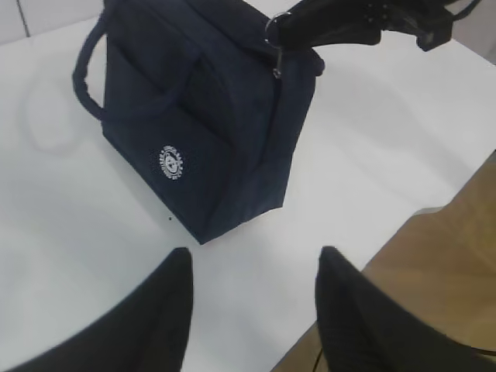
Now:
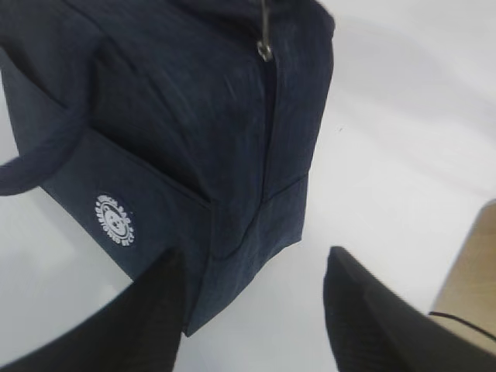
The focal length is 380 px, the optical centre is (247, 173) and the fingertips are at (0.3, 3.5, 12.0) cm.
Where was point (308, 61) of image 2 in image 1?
[300, 84]
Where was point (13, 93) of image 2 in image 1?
[115, 72]
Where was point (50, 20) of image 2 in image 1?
[168, 41]
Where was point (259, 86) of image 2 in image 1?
[271, 90]
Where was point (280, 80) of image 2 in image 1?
[283, 91]
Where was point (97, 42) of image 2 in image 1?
[197, 57]
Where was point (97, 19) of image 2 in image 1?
[199, 44]
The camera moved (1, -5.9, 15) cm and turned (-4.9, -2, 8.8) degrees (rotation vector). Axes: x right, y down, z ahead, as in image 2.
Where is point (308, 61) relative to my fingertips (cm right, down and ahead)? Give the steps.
Match in image 1: (300, 84)
Lens distortion: small, but there's too little parallax to triangulate reliably
Depth by eye ≈ 17.7 cm
Right of the camera = (x - centre x) × depth / focal length = (308 - 247) × 17.7 / 380 = 2.8 cm
Down from the camera = (y - centre y) × depth / focal length = (61 - 173) × 17.7 / 380 = -5.2 cm
Offset = (right, down, depth) - fingertips = (2.8, -5.2, 17.7) - (0.3, 3.5, 12.0) = (2.5, -8.7, 5.7) cm
Would the fingertips close on that exact spot? no
